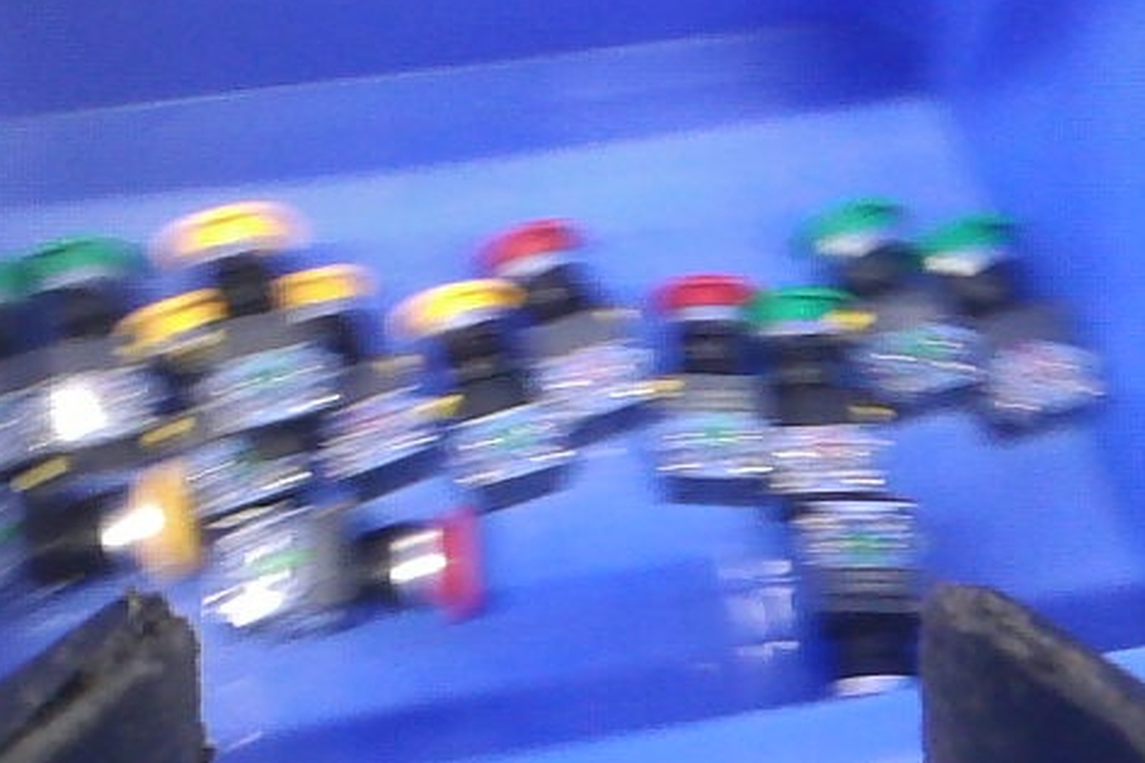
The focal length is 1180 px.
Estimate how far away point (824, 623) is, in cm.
37.5
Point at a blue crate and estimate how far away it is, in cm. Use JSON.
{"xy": [434, 56], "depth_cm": 47.7}
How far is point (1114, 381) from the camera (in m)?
0.410
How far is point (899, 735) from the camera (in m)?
0.226
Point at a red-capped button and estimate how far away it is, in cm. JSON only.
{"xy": [536, 238], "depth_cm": 42.3}
